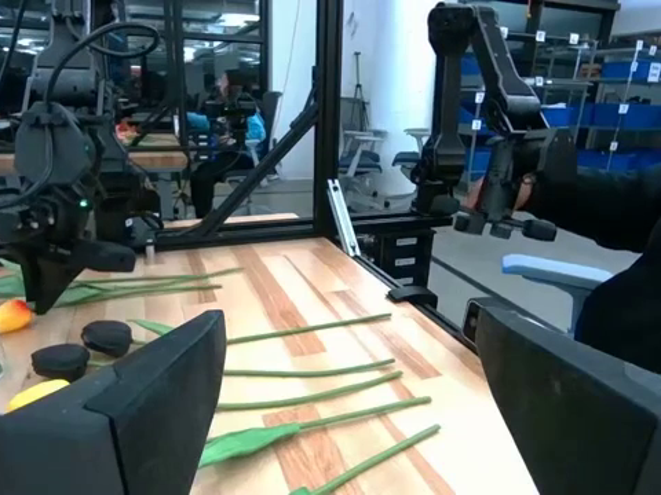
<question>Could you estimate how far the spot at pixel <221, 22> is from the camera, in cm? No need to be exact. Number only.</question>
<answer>417</answer>
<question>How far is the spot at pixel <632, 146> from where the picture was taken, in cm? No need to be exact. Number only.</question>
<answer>471</answer>
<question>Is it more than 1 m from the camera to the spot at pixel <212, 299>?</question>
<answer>No.</answer>
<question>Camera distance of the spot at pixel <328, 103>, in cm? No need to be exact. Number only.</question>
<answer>81</answer>
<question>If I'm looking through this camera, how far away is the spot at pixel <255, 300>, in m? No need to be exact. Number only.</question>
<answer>0.61</answer>
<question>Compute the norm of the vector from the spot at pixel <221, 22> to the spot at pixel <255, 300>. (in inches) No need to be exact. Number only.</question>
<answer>169</answer>
